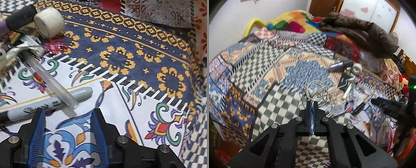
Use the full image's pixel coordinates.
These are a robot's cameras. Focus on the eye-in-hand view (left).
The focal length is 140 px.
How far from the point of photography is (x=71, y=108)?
0.13 metres

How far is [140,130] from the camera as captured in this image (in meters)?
0.13

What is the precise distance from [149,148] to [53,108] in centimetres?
9.1

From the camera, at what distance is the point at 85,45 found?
0.17 metres

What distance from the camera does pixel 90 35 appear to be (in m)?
0.18

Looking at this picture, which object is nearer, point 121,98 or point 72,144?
point 72,144

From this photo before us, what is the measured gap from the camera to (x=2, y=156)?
0.170ft

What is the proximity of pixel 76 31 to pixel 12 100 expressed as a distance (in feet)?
0.39

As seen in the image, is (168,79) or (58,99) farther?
(168,79)

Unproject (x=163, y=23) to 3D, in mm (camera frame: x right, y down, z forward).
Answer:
(124, -112, 244)

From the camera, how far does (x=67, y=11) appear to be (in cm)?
20.1

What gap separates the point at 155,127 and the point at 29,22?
19.5 cm

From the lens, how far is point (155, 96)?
5.71 inches

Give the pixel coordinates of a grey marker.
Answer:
(39, 106)

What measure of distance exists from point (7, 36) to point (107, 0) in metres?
0.21

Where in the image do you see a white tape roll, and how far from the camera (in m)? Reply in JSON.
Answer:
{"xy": [50, 22], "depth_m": 0.148}

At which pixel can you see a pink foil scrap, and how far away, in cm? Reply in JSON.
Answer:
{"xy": [56, 47], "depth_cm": 16.4}

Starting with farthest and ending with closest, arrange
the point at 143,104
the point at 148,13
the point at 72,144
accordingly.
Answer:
the point at 148,13, the point at 143,104, the point at 72,144

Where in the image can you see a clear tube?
(53, 82)

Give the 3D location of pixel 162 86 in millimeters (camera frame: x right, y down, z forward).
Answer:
(68, 3, 152)

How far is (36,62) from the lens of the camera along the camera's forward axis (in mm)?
146
